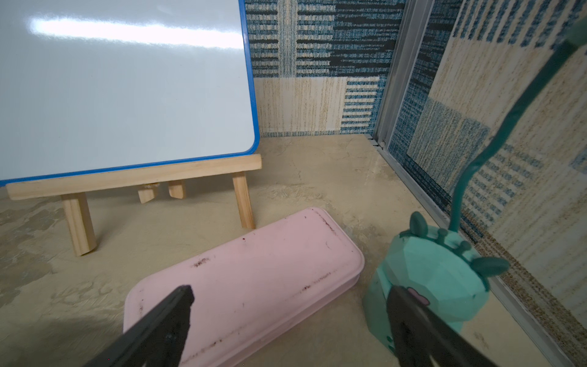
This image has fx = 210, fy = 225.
the easel up/down offset (gripper frame) (cm): up by 7.4
the pink case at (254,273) sideways distance from gripper (cm): left by 3.3
fingers to the teal figure lamp forward along the approach axis (cm): 2.4
the pink case approach-axis distance ahead of gripper (cm): 6.8
the teal figure lamp L-R distance from jaws (cm): right by 8.6
